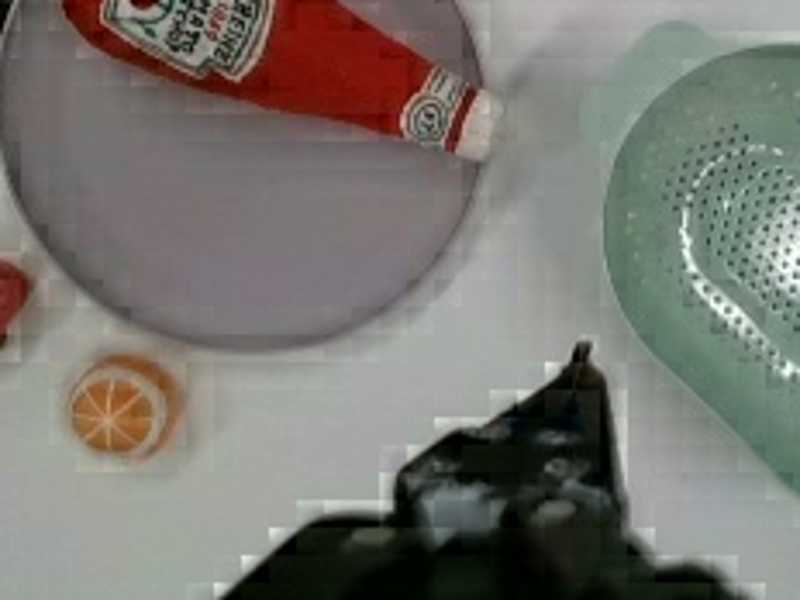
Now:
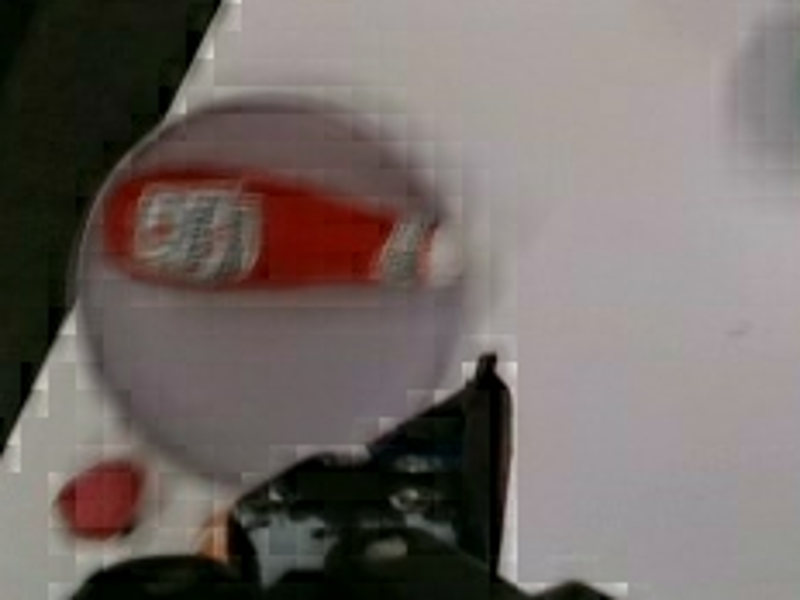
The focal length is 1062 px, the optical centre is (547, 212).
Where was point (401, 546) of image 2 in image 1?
on the gripper
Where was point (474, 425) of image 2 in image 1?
on the gripper
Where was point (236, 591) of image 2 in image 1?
on the gripper
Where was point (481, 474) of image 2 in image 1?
on the gripper
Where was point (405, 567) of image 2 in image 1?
on the gripper
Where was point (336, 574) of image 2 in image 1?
on the gripper
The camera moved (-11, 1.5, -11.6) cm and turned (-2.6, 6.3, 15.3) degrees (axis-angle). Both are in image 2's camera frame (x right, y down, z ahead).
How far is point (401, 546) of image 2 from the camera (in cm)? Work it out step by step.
Match in image 1: it moves with the camera, so can't triangulate
Estimated depth: about 10.1 cm
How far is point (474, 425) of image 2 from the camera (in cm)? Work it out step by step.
Match in image 1: it moves with the camera, so can't triangulate
Estimated depth: about 13.3 cm
